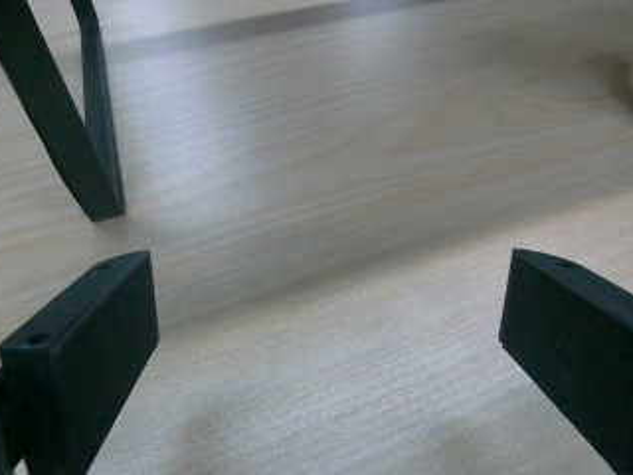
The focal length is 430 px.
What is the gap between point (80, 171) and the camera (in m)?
0.176

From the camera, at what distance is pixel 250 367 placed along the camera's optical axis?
6.20 inches

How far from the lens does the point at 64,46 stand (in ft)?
1.069

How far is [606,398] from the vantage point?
75mm

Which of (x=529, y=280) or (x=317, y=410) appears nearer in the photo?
(x=529, y=280)

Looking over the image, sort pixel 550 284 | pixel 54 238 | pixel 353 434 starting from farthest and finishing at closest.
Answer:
pixel 54 238
pixel 353 434
pixel 550 284

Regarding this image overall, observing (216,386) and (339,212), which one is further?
(339,212)

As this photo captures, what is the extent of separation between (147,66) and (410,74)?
0.628 ft

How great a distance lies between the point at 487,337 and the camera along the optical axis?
167 millimetres

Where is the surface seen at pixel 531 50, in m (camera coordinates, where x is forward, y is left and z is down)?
(0.325, -0.159, -0.139)

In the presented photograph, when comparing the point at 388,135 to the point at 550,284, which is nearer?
the point at 550,284

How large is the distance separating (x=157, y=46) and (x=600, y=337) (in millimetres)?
354

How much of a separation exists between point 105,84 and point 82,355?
0.883ft

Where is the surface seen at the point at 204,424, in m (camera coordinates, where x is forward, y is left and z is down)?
(0.143, 0.038, 0.063)

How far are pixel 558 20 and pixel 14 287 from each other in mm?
425

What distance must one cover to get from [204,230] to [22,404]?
144mm

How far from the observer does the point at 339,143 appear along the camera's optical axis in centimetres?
24.8

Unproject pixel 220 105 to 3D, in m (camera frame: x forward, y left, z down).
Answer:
(0.275, 0.062, -0.085)

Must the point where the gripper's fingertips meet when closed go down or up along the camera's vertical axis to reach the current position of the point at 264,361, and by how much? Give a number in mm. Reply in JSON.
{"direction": "down", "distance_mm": 38}

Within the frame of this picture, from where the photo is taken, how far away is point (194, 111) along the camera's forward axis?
0.271 metres

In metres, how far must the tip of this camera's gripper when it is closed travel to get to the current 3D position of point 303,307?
0.065

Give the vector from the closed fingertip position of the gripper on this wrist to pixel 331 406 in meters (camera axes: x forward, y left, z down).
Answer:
(0.034, -0.001, 0.051)

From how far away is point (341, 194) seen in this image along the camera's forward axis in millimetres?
220

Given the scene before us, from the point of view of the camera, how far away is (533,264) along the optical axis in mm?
92

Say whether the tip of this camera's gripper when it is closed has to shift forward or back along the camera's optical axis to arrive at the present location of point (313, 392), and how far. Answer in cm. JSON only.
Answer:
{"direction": "forward", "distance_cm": 3.8}

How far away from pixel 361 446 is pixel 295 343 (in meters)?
0.043

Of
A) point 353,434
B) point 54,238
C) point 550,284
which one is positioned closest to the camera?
point 550,284
